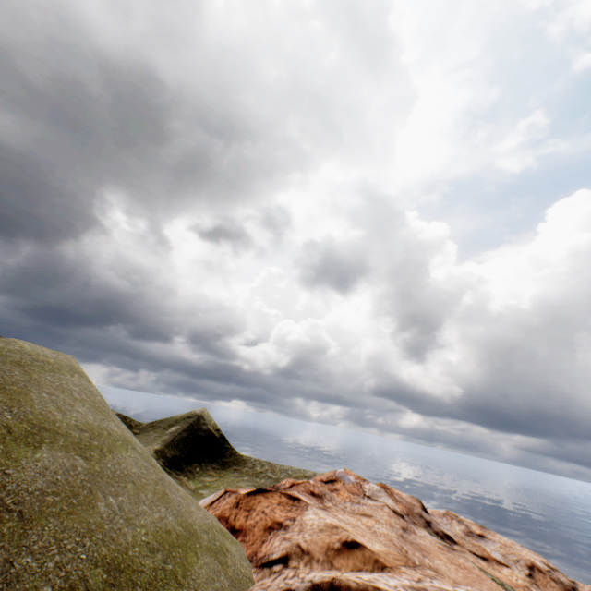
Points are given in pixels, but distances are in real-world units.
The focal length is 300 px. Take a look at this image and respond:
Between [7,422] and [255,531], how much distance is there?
961cm

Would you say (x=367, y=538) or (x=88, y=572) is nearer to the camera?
(x=88, y=572)

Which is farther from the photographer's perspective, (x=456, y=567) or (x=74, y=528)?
(x=456, y=567)

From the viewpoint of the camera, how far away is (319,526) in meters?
11.4

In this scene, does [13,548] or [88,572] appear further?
[88,572]

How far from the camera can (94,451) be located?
7.64 meters

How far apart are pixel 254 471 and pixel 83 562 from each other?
73.1ft

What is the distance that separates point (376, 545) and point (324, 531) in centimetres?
255

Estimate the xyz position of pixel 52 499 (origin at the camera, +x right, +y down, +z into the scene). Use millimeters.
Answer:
(-4764, 3986, 5785)

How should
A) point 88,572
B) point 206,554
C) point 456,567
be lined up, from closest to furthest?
point 88,572 → point 206,554 → point 456,567

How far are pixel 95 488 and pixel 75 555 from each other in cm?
155

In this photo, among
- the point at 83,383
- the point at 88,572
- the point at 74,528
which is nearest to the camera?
the point at 88,572

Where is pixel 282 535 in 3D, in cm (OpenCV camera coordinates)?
(-50, 888, 1095)

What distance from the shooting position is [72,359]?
37.3 feet

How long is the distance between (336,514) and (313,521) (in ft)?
9.43

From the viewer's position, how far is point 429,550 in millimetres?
15828

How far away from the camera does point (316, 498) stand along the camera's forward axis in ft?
50.2

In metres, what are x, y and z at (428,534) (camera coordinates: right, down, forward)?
(9.38, 16.90, 20.92)

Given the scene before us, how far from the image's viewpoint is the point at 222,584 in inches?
304

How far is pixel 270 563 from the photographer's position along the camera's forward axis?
9672mm

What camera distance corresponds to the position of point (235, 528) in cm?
1209

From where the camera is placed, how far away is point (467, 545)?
83.2ft

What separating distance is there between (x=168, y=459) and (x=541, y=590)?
31.5 m
